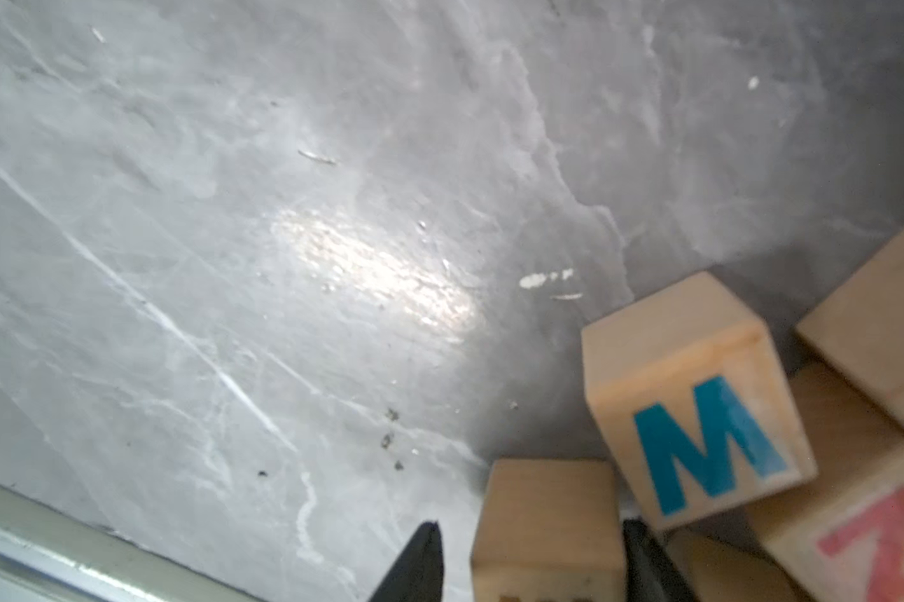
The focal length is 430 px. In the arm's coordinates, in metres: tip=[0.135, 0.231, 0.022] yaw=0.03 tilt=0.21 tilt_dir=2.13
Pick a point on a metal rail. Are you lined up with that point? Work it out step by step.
Metal rail: at (21, 557)
Spot straight below the gripper: (515, 548)
Error right in the picture ≈ -0.155 m
Error up in the picture ≈ -0.034 m
Picture right, in the arm's axes = (cos(yaw), sin(yaw)) = (cos(0.03), sin(0.03)) = (1.000, 0.030)
Picture up, in the arm's axes = (-sin(yaw), cos(yaw)) = (-0.030, 1.000)
Move = error right × picture right + error up × picture up = -0.155 × (1.000, 0.030) + (-0.034) × (-0.030, 1.000) = (-0.154, -0.039) m
Goal = tip + move = (0.135, 0.231) + (-0.154, -0.039) = (-0.019, 0.192) m
Length of the move = √((-0.154)² + (-0.039)²) = 0.159 m
Lined up (within 0.02 m)? 0.159 ≥ 0.02, so no
